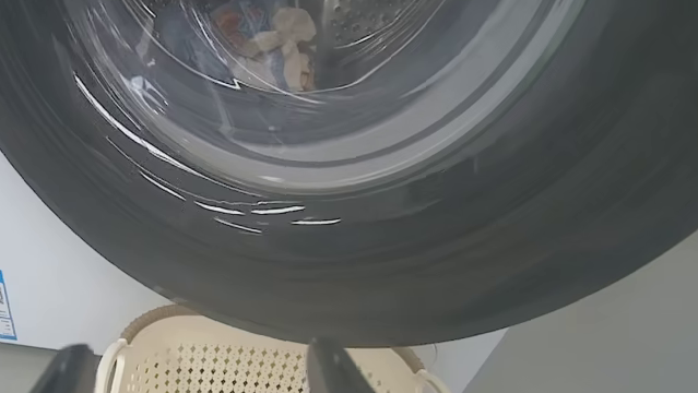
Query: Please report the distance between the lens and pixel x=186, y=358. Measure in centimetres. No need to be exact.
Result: About 49 centimetres from the camera.
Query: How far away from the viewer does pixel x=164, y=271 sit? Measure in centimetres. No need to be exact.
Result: Maybe 36 centimetres.
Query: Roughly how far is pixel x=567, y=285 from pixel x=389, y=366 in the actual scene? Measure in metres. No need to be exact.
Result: ~0.25 metres
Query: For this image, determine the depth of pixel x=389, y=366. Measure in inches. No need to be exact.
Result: About 20 inches.
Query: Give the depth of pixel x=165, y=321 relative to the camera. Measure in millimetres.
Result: Approximately 461 millimetres.
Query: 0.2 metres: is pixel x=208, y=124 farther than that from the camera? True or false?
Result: true
